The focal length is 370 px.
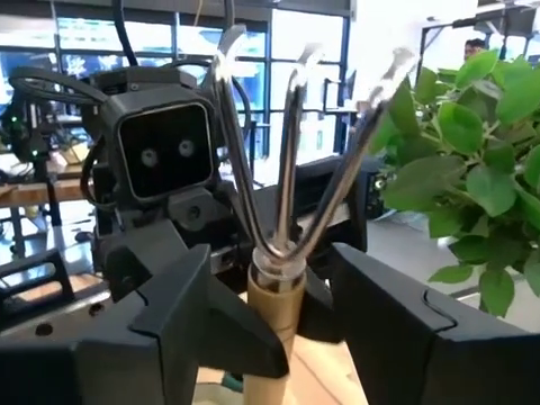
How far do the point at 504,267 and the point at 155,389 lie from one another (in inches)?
10.17

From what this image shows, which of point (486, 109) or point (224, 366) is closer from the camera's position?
point (224, 366)

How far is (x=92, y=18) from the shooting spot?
343.0cm

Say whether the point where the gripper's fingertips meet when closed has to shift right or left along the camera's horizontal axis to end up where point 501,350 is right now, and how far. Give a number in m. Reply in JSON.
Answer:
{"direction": "right", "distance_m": 0.028}

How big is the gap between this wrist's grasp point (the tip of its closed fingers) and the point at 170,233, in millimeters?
51

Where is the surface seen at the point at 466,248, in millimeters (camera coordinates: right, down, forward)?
(129, 30, 252)

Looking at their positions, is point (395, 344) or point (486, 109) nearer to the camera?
point (395, 344)

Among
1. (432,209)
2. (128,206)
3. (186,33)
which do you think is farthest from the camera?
(186,33)

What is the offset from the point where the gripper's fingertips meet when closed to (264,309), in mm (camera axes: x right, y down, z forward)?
(-4, 12, -6)

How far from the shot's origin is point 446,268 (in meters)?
0.304

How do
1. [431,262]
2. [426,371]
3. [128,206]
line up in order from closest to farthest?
1. [426,371]
2. [128,206]
3. [431,262]

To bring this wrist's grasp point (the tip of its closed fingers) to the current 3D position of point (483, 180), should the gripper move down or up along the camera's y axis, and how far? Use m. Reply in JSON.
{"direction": "up", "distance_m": 0.031}

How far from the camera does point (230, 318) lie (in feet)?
0.342

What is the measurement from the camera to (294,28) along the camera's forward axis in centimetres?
434.7

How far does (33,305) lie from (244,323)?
0.100 metres

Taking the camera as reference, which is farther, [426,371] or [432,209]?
[432,209]

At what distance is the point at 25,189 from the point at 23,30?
2.744m

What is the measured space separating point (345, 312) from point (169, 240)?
0.072 m

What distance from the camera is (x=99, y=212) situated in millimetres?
273

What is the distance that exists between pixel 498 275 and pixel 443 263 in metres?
2.859

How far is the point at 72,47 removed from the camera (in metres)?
3.402

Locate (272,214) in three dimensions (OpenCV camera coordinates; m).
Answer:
(0.001, 0.005, 0.148)

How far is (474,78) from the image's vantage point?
251 mm

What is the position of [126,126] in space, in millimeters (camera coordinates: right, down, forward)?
(-62, -33, 155)

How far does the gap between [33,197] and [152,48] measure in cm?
288.8

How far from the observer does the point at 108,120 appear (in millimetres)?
159

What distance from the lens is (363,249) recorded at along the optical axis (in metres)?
0.212
